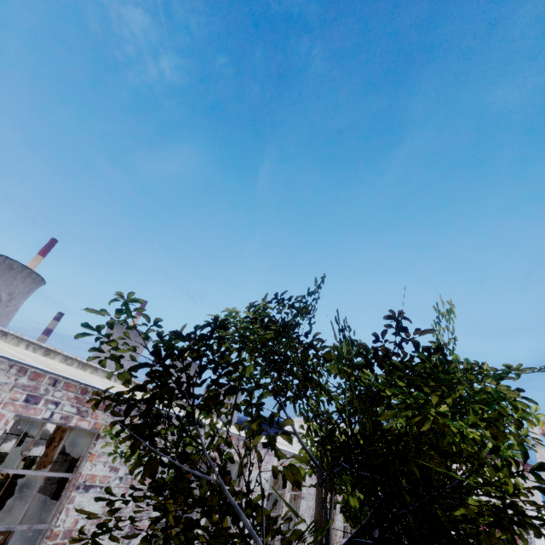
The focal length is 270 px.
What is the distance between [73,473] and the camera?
5586mm

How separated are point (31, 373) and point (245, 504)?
439 centimetres

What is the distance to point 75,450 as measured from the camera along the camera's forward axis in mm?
7887

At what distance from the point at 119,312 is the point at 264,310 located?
10.6 feet

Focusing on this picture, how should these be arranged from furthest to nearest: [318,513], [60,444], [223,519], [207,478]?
[60,444] > [318,513] > [223,519] > [207,478]

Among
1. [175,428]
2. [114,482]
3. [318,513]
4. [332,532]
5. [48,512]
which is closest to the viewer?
[318,513]

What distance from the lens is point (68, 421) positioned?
17.6ft

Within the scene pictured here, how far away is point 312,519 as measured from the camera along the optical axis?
14.4 metres

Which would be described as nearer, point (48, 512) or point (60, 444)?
point (60, 444)

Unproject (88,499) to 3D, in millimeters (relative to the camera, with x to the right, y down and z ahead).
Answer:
(-3741, 4626, 5555)

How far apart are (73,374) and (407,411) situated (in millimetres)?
7665

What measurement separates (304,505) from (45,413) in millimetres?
13921

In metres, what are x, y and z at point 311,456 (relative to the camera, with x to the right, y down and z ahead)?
(0.63, 3.00, 4.43)

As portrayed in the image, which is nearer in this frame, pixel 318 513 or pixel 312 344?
pixel 318 513

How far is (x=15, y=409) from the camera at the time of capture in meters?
4.72

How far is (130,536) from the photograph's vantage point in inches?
88.8

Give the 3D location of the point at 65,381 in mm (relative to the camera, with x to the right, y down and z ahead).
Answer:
(-4091, 2151, 5398)

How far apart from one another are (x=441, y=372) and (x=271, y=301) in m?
3.25

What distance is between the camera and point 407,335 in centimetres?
370

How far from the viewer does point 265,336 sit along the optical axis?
4441 millimetres

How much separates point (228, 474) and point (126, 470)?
14.6ft

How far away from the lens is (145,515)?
6547mm
